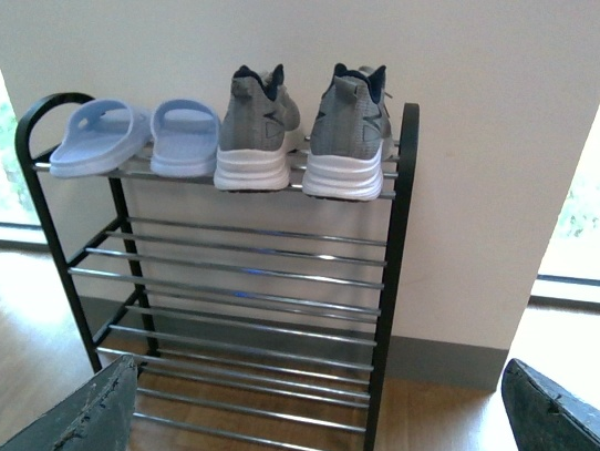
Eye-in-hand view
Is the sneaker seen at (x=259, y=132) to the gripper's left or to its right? Left, judging by the image.
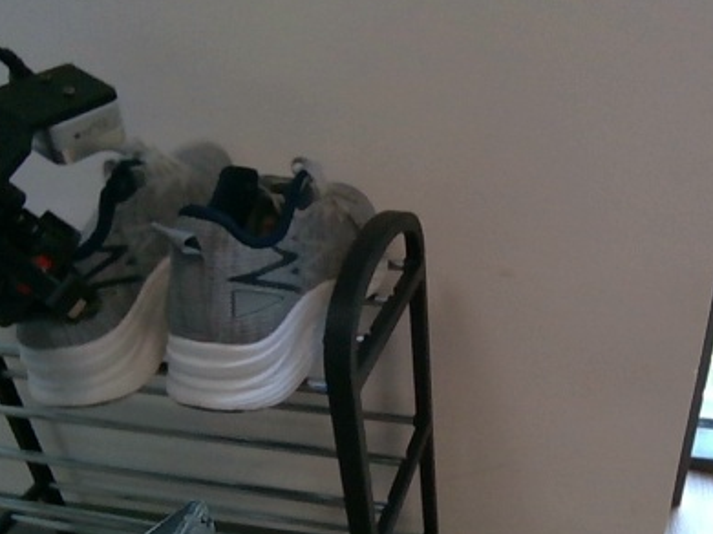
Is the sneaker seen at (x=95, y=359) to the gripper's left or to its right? Left, judging by the image.
